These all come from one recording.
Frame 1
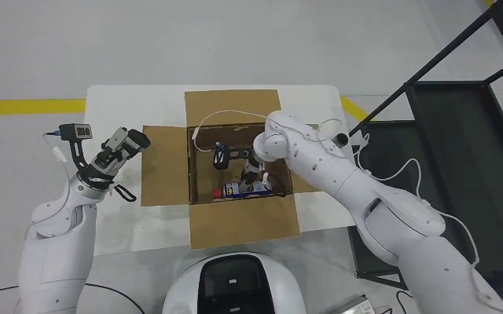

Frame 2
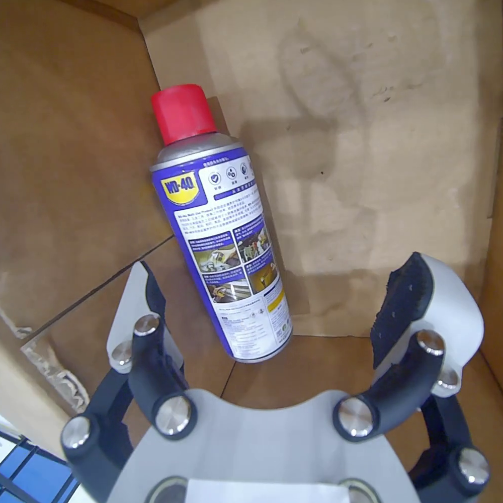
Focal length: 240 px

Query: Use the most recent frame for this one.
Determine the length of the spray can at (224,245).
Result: From one end to the other, the spray can at (224,245) is roughly 192mm.
